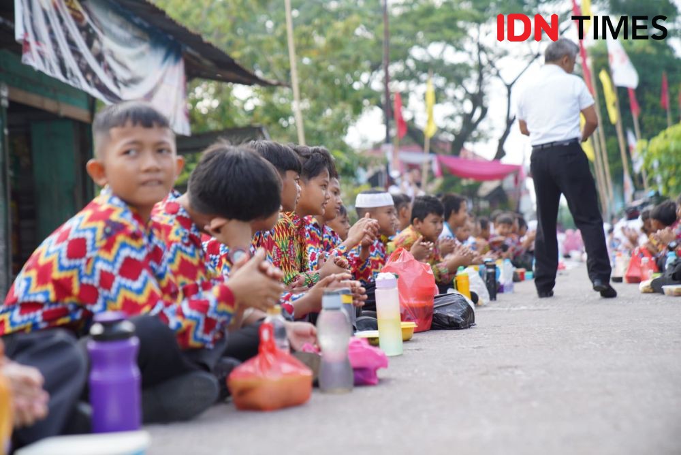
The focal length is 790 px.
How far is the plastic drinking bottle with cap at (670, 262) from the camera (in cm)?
788.7
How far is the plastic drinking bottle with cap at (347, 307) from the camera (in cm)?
406.6
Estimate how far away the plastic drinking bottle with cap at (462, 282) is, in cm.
741.0
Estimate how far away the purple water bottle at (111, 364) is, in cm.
229.9
